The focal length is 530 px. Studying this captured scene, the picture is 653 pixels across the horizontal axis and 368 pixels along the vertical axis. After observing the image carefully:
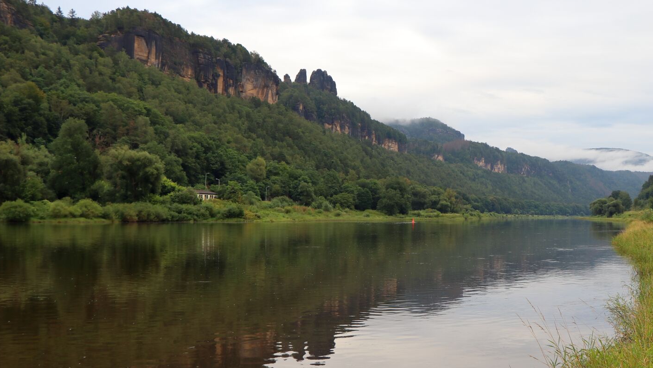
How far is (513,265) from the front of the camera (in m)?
38.0

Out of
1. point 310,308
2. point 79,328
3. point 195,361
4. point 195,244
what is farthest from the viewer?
point 195,244

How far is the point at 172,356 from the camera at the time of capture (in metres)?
14.1

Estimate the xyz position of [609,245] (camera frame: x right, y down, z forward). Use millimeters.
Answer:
(29404, 6384, 55822)

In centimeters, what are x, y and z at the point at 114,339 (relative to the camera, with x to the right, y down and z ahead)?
(-614, 451, 1548)

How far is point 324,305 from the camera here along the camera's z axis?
21.3 metres

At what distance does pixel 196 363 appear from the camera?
13.6 meters

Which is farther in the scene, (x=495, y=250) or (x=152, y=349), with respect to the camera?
(x=495, y=250)

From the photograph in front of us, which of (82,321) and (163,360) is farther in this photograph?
(82,321)

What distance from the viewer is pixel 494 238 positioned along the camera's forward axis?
69.3 metres

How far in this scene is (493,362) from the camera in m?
14.5

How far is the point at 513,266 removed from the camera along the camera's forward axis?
37.4 m

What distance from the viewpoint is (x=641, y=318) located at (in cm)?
1333

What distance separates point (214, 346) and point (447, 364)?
6.40 metres

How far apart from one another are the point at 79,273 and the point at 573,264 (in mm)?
32432

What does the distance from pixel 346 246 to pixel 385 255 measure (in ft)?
25.0

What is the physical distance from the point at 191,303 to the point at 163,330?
14.4 feet

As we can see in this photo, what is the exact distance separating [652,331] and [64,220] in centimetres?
7682

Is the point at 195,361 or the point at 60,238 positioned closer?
the point at 195,361

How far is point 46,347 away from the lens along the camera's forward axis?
1452 cm

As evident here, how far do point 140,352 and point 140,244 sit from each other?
32912 millimetres

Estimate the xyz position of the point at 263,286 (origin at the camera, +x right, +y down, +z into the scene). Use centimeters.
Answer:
(-301, 486, 2543)

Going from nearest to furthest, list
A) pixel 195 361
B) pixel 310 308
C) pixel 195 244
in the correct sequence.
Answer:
1. pixel 195 361
2. pixel 310 308
3. pixel 195 244
